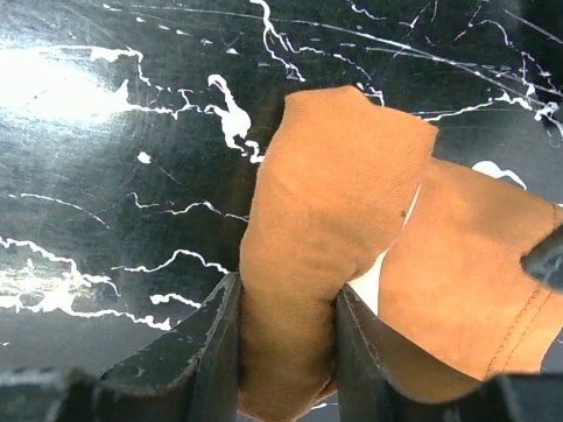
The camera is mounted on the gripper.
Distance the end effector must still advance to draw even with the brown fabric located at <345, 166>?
0.4 inches
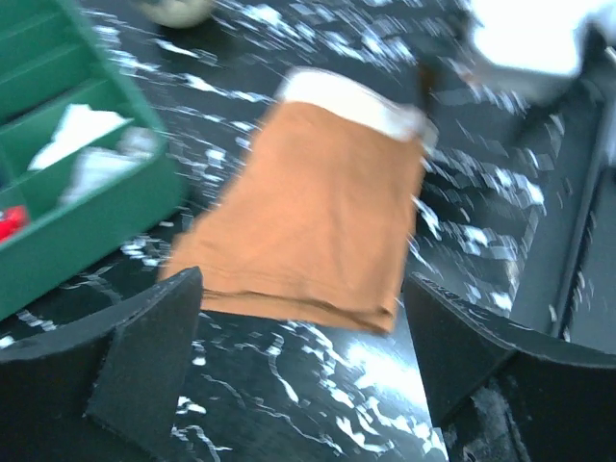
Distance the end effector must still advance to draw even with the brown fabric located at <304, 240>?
4.1 inches
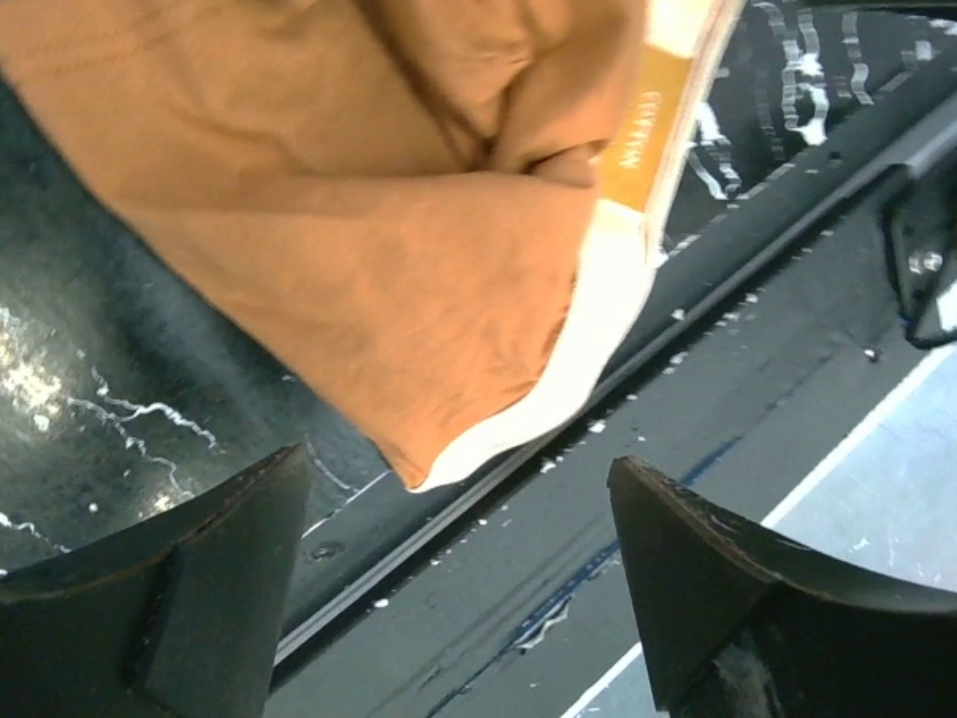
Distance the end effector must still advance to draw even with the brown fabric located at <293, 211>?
2.0 inches
